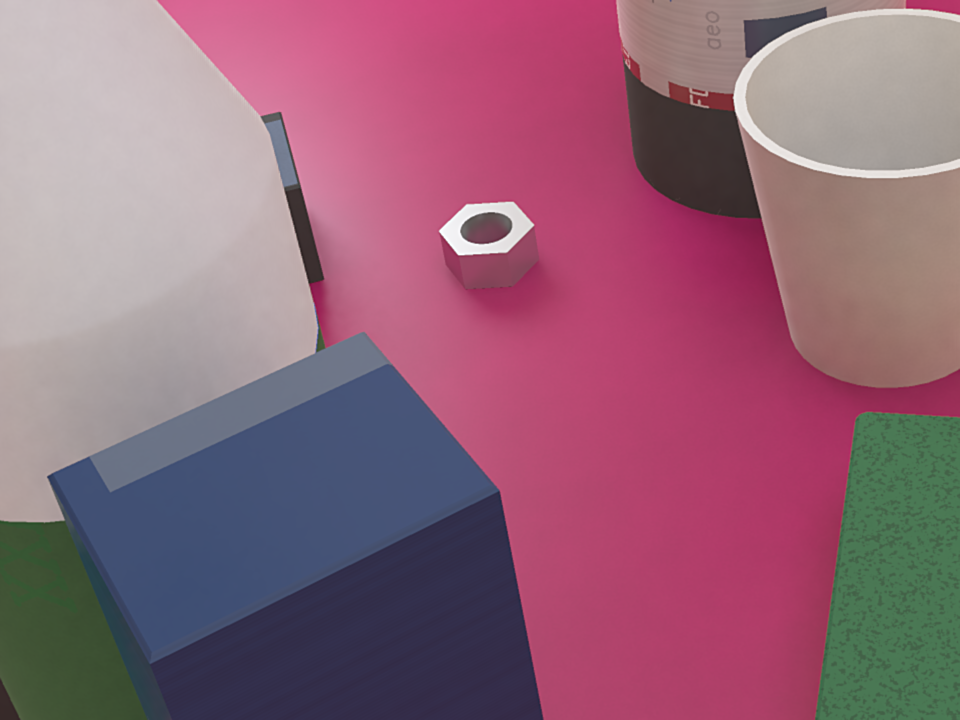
camera to the nut at pixel (489, 245) longer than camera to the cup at pixel (854, 225)? Return a boolean.
True
Looking at this photo, is the spot at (672, 610) farther from the camera than the spot at (204, 357)? Return a boolean.
True
So how far away from us is the spot at (475, 246) in this picture?
Approx. 55.6 centimetres
The spot at (61, 590) — depth?
Approx. 30.0 centimetres
What's the depth of the spot at (254, 367) in this frame?
Approx. 29.1 centimetres
